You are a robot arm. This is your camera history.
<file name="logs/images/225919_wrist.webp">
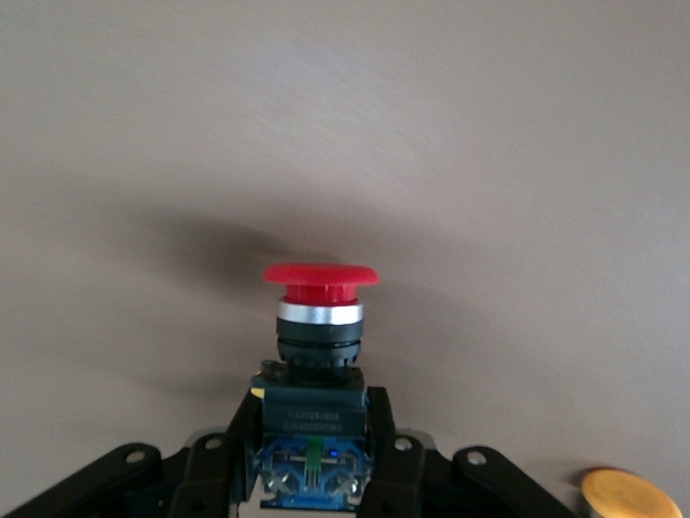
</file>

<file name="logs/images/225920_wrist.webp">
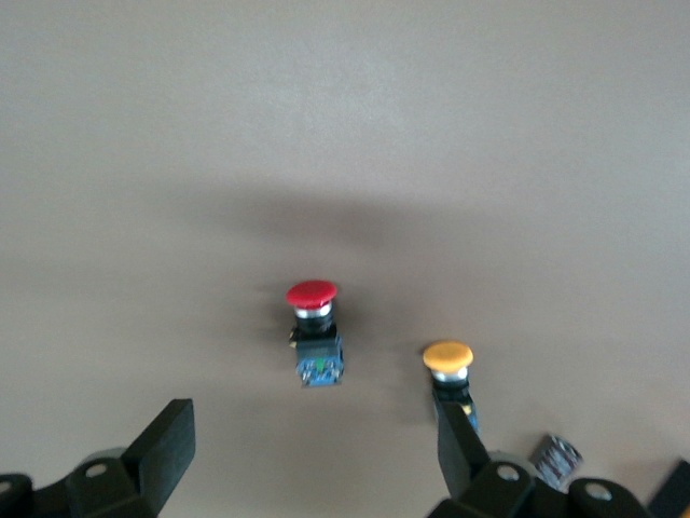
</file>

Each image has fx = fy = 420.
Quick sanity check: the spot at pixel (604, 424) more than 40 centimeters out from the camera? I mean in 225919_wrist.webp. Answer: No
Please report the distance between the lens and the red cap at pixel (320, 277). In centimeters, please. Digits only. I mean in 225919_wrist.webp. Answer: 13.5
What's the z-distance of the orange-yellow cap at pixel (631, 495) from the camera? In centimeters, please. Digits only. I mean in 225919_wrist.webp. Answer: 19.6
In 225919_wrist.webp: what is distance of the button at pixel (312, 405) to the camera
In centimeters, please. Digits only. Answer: 13.1
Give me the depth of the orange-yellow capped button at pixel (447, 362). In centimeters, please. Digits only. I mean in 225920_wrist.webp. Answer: 32.3
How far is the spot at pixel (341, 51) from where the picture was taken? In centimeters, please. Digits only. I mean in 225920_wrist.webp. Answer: 29.3
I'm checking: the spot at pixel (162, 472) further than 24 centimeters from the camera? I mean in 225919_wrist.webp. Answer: No
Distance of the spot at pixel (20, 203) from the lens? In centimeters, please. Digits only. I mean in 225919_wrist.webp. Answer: 16.7
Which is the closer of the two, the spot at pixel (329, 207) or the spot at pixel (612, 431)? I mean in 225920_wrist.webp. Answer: spot at pixel (329, 207)
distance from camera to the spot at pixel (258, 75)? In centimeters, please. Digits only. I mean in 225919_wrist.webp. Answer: 16.4
